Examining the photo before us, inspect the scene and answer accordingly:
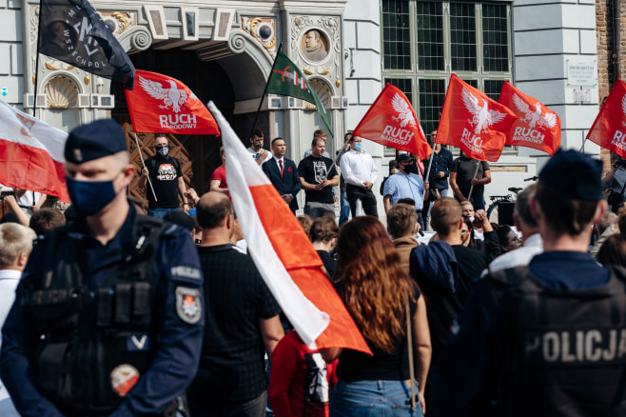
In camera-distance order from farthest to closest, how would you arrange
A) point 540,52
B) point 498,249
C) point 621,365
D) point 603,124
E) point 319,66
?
1. point 540,52
2. point 319,66
3. point 603,124
4. point 498,249
5. point 621,365

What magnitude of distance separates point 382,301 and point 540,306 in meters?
1.57

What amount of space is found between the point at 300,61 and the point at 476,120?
427cm

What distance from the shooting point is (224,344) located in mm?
4535

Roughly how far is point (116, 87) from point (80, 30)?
6.59 m

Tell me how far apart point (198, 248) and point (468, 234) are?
3643 mm

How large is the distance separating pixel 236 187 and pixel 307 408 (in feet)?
3.82

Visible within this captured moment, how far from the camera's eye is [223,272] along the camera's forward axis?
4583 millimetres

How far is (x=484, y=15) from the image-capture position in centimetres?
1860

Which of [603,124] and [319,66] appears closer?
[603,124]

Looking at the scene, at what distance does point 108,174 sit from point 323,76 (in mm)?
12618

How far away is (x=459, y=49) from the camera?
1856cm

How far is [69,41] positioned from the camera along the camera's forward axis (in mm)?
9406

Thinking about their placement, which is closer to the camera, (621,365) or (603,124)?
(621,365)

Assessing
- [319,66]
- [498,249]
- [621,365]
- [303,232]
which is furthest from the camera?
[319,66]

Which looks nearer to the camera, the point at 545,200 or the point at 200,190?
the point at 545,200

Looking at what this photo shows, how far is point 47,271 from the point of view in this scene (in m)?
3.08

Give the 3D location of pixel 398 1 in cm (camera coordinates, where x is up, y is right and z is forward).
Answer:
(416, 171, 1788)

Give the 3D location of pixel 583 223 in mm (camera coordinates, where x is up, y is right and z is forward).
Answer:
(-47, 864, 2828)

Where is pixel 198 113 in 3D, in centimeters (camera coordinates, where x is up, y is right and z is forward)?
(112, -136, 1053)

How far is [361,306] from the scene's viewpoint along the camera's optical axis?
13.9ft

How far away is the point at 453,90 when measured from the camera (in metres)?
11.9

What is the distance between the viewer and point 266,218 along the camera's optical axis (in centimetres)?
427
